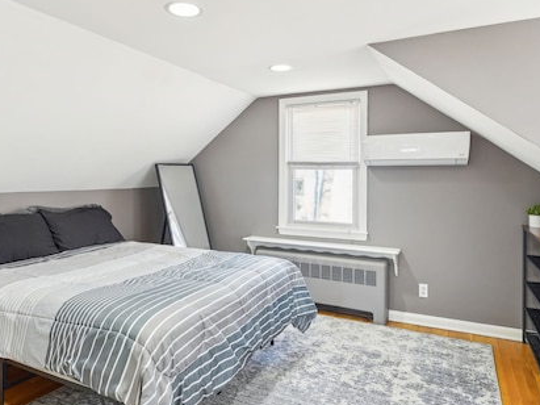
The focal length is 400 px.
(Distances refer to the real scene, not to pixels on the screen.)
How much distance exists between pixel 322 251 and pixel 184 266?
161 centimetres

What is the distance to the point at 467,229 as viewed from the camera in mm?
3586

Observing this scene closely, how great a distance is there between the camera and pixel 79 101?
9.43ft

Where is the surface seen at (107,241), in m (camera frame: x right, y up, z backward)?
(-1.52, -0.35, -3.73)

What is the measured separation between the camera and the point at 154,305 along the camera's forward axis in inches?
80.7

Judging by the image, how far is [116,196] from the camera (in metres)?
4.43

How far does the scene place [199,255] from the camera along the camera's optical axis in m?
3.27

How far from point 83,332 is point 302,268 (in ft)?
8.20

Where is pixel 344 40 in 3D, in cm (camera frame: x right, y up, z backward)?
(49, 106, -257)

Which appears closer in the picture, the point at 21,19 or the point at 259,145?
the point at 21,19

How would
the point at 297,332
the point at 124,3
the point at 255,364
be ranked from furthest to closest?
the point at 297,332 → the point at 255,364 → the point at 124,3

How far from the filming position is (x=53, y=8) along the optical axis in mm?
2014

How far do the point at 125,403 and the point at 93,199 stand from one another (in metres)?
2.81

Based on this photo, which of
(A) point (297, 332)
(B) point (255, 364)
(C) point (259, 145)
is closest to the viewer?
(B) point (255, 364)

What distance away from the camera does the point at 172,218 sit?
172 inches

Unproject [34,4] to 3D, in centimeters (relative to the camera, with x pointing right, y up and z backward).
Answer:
(-121, 101, -197)

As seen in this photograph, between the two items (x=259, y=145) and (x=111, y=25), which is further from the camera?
(x=259, y=145)

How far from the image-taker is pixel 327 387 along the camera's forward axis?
8.77 feet

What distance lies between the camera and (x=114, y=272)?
8.93ft

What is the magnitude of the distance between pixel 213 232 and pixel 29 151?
2.26 meters

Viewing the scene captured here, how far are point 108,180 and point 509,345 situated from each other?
3975mm

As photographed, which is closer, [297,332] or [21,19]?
[21,19]

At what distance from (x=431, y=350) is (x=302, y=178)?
2015mm
